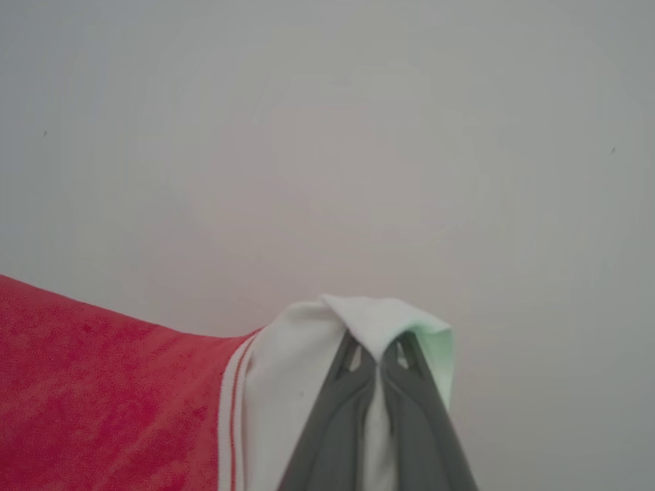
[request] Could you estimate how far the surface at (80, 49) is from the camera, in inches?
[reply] That's 15.5 in.
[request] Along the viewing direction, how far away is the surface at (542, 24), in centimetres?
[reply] Its depth is about 28.7 cm.
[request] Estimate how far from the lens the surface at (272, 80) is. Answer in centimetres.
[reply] The surface at (272, 80) sits about 34.5 cm away.
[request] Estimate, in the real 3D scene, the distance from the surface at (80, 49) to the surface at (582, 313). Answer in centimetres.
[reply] Close to 52.6 cm.
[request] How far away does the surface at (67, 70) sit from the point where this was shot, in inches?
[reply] It's about 15.8 in away.
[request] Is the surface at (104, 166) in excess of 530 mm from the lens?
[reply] no
